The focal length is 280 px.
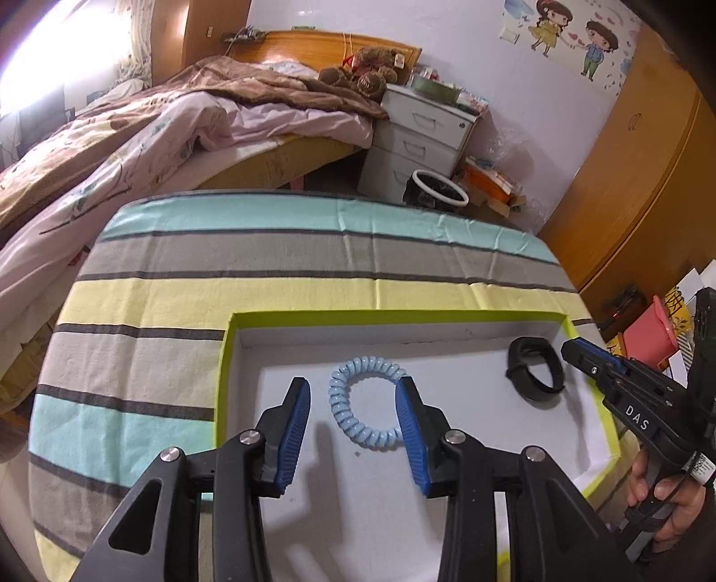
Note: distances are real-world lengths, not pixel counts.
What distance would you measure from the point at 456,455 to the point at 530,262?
321mm

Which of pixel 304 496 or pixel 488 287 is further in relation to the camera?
pixel 488 287

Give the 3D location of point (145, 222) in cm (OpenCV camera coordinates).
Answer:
(-19.9, -8.6, 19.4)

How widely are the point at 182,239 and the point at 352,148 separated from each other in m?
1.015

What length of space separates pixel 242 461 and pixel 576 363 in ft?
0.743

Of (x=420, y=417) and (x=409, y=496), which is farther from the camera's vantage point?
(x=409, y=496)

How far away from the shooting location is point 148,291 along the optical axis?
0.158 metres

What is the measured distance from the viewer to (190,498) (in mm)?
57

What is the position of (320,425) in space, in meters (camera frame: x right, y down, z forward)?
(-0.018, 0.060, 0.138)

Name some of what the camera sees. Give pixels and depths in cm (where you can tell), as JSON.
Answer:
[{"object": "light blue coiled bracelet", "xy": [365, 401]}, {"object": "black band", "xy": [535, 374]}, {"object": "striped cloth", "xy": [313, 260], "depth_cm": 21.2}, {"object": "black bin", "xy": [436, 195], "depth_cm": 87.7}, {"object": "wooden wardrobe", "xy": [636, 170]}, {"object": "bed", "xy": [179, 126], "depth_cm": 36.3}]

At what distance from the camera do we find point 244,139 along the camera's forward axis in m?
0.572

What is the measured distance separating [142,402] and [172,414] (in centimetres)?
2.2

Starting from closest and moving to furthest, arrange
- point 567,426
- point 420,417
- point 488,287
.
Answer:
point 420,417 < point 567,426 < point 488,287

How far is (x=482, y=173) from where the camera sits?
1111mm

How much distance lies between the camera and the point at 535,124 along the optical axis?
947mm

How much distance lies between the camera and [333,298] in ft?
0.637

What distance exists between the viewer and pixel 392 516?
4.49 inches

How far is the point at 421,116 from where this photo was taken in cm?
87.4
